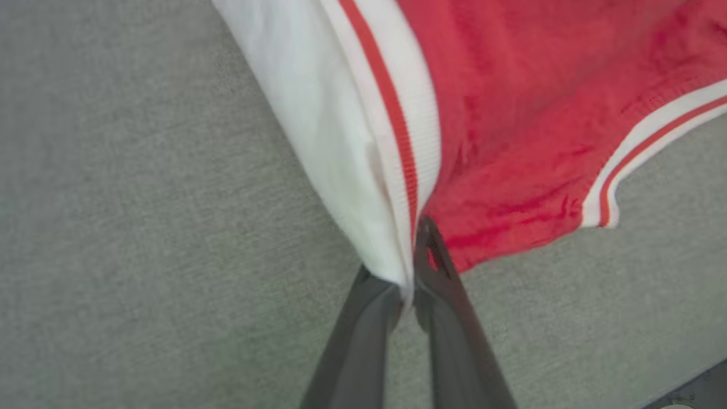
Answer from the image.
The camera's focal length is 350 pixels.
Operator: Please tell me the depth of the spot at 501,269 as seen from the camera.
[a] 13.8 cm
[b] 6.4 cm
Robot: [a] 13.8 cm
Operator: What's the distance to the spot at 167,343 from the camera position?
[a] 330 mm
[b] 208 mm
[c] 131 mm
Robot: [c] 131 mm
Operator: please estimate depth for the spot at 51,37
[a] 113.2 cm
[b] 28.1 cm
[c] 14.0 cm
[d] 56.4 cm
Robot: [c] 14.0 cm
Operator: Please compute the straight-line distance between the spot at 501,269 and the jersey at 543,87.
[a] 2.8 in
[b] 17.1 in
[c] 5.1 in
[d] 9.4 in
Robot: [a] 2.8 in
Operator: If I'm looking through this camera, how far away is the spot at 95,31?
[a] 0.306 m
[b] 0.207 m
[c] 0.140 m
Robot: [c] 0.140 m
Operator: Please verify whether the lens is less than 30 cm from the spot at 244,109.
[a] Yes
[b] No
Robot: [a] Yes
